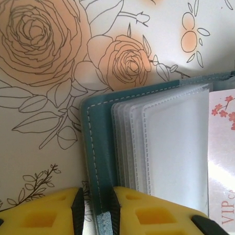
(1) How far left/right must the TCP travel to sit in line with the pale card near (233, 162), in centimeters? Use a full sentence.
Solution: With respect to the gripper tips, the lateral displacement of the pale card near (233, 162) is 7.4 cm to the right.
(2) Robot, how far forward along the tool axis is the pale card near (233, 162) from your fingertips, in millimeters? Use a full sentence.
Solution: Projected onto the approach axis, the distance from the fingertips to the pale card near (233, 162) comes to 19 mm.
